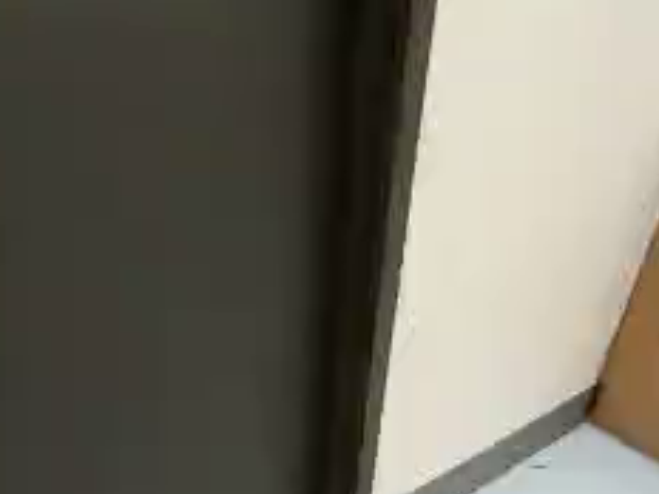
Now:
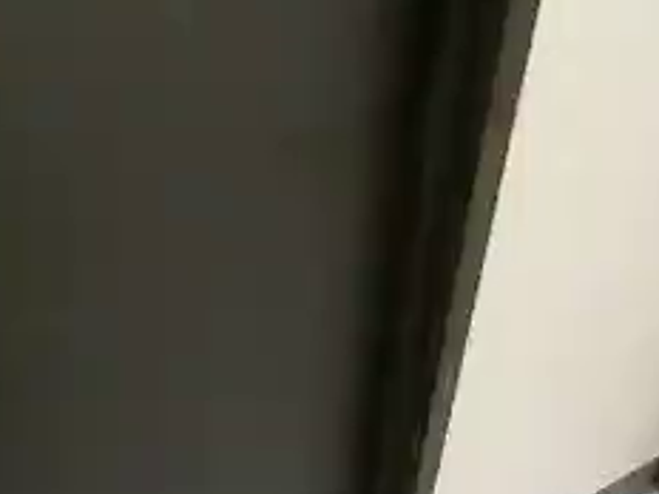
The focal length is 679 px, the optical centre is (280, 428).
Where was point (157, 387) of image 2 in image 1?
[138, 312]
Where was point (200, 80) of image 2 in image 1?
[166, 40]
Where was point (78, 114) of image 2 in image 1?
[68, 68]
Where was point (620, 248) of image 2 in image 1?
[530, 190]
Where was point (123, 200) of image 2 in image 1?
[106, 142]
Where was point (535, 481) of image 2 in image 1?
[473, 408]
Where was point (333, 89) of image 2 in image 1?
[277, 49]
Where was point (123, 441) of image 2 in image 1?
[110, 361]
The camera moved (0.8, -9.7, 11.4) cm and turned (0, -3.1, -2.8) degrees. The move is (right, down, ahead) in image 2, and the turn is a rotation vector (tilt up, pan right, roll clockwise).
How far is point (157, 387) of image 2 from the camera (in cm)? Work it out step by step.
Match in image 1: (138, 312)
Lens distortion: small
Corrected for the turn = (138, 312) rotated by (0, 3.1, 2.8) degrees = (182, 307)
Disparity in y = 307 − 387 = -80 px
Pixels from centre = 307 − 428 = -121 px
Depth = (focal length × move down − pixels from centre × move ahead) ÷ disparity = (679 × (-9.7) − (-121) × 11.4) ÷ (-80) = (-6586.3 − (-1379.4)) ÷ (-80) = -5206.9 ÷ (-80) = 65.1 cm
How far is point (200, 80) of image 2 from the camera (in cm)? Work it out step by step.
Match in image 1: (166, 40)
Lens distortion: small
Corrected for the turn = (166, 40) rotated by (0, 3.1, 2.8) degrees = (222, 38)
Disparity in y = 38 − 80 = -42 px
Pixels from centre = 38 − 428 = -390 px
Depth = (focal length × move down − pixels from centre × move ahead) ÷ disparity = (679 × (-9.7) − (-390) × 11.4) ÷ (-42) = (-6586.3 − (-4446)) ÷ (-42) = -2140.3 ÷ (-42) = 51.0 cm
